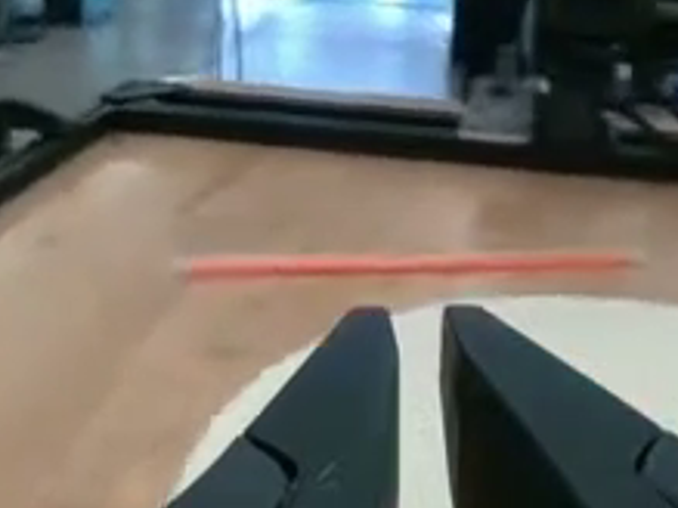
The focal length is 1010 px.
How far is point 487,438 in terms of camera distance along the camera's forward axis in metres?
0.089

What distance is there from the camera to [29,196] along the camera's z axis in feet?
2.218

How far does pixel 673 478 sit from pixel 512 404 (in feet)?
0.053

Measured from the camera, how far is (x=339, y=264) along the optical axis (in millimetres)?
588

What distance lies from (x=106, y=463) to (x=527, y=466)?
0.352 metres

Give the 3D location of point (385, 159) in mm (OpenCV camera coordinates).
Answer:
(35, -74, 773)

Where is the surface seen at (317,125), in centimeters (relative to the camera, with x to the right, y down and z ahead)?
(-1.8, -10.4, 80.0)

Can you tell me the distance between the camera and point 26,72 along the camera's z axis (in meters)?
4.293

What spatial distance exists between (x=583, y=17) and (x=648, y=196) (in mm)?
136

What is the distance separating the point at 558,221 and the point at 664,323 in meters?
0.149

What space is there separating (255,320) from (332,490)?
459mm

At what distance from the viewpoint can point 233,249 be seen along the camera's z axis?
0.604 meters

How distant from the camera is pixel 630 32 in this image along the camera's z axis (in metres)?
0.706

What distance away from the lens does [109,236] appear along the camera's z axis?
24.34 inches

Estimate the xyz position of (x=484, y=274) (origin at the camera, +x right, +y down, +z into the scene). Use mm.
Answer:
(83, 11, 583)

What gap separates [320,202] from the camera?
26.85 inches

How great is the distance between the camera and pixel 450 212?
67.8cm
